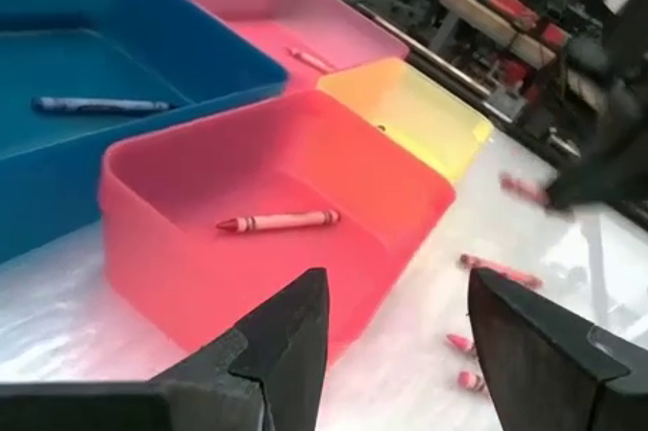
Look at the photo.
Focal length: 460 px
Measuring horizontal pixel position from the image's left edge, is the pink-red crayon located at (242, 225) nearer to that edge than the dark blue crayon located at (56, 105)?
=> no
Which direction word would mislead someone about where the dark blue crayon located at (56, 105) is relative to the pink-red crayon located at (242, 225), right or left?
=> right
